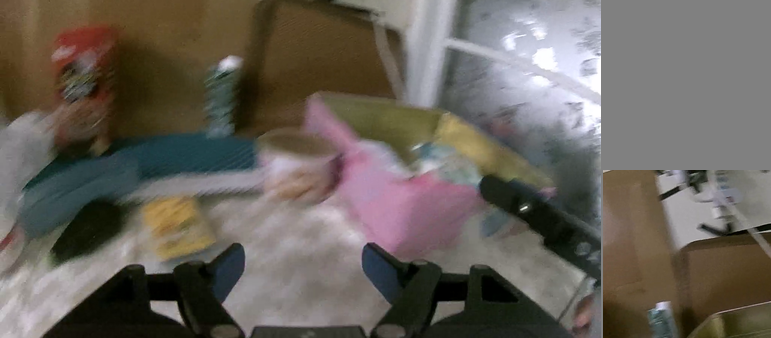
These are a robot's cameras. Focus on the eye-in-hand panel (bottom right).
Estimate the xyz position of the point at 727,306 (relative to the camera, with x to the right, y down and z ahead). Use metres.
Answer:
(0.101, 0.130, 0.550)

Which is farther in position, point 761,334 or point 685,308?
point 685,308

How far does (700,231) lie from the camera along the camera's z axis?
2.010ft

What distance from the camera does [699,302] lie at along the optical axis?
1.870 feet

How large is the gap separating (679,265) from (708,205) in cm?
18.2

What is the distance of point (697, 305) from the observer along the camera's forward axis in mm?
572

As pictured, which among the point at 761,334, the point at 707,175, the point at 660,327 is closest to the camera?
the point at 761,334

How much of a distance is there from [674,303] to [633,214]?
27.2 cm

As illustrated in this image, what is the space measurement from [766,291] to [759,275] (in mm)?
45

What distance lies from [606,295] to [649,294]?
0.431 feet

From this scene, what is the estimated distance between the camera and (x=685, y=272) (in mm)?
588

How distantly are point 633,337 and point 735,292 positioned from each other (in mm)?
308

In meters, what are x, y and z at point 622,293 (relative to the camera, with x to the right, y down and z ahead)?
(-0.181, 0.102, 0.609)

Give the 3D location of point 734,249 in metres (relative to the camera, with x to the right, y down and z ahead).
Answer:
(0.119, -0.013, 0.565)

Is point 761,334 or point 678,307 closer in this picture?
point 761,334

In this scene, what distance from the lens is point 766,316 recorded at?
43.6cm

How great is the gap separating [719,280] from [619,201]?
14.22 inches

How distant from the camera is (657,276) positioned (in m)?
0.602

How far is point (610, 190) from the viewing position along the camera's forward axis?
0.640 meters

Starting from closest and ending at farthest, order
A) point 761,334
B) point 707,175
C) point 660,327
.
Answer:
point 761,334 → point 660,327 → point 707,175

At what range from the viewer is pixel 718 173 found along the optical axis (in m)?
0.562

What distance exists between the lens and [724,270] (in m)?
0.563
